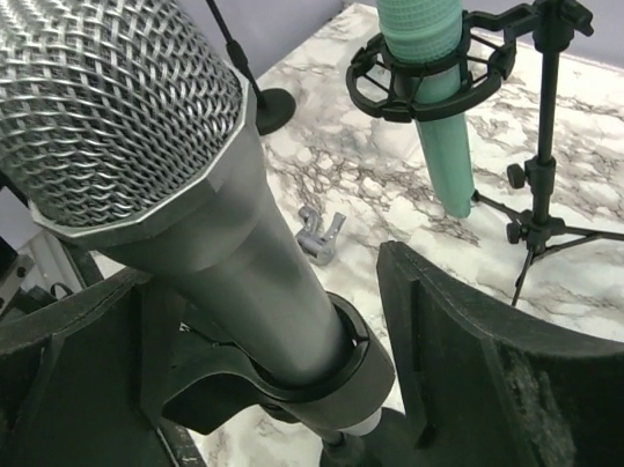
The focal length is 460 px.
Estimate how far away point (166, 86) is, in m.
0.08
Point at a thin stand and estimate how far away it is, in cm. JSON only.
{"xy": [562, 15], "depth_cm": 26.2}
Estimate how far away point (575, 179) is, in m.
0.53
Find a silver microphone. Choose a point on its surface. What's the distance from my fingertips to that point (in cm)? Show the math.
Where the fingertips would meet: at (283, 252), depth ≈ 14.9 cm
Silver microphone: at (86, 82), depth ≈ 7.1 cm
Forward = object depth - fingertip depth = 7.1 - 14.9 = -7.8 cm
Right of the fingertips ≈ -2.8 cm
Down from the fingertips ≈ -3.7 cm
Total distance = √(forward² + right² + down²) = √((-7.8)² + (-2.8)² + (-3.7)²) = 9.1 cm
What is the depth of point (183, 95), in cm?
7.8
